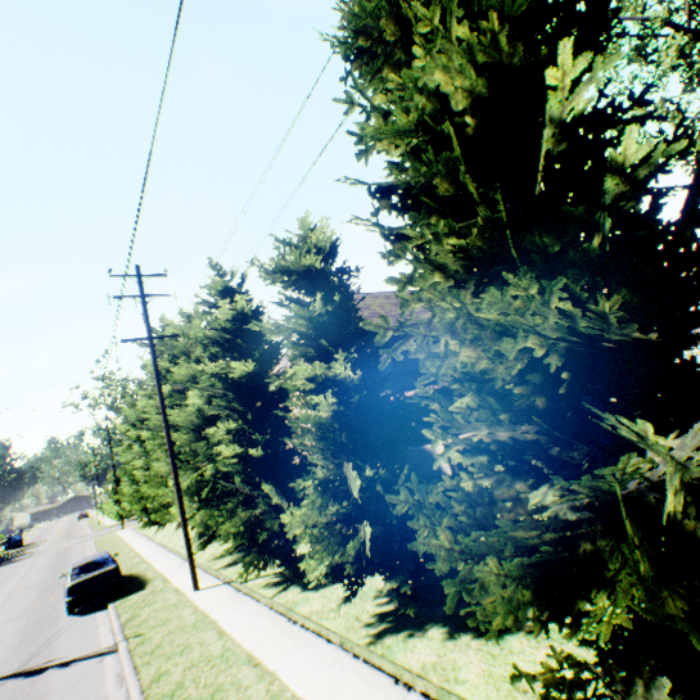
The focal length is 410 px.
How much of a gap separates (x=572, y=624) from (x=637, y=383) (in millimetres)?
2730

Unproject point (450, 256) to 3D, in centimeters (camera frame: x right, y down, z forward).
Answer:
(122, -115, 505)

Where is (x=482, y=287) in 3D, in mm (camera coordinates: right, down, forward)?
(1807, -865, 5664)

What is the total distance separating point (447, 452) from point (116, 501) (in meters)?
56.3

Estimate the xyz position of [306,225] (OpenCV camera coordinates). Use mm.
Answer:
(-1099, -3079, 10088)

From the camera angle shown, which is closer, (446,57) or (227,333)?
(446,57)

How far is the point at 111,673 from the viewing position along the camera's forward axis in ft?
31.4

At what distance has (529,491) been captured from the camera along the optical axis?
604cm

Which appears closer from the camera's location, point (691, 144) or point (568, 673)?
point (691, 144)

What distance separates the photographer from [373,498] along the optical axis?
8398 mm

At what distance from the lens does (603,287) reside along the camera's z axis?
5183 mm

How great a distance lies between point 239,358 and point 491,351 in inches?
443

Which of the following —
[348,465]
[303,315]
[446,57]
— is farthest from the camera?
[303,315]

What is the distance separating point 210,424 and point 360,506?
36.9 feet

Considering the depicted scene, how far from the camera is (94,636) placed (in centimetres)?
1240

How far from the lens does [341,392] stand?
362 inches

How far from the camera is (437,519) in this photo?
4.78 metres

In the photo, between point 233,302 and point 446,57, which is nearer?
point 446,57

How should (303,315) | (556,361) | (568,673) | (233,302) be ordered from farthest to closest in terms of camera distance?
(233,302) > (303,315) > (568,673) > (556,361)

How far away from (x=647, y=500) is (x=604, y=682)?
1835 mm

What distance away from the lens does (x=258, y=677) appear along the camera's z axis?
7479mm

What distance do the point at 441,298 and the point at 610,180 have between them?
1869mm

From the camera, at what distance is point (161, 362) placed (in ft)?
76.2
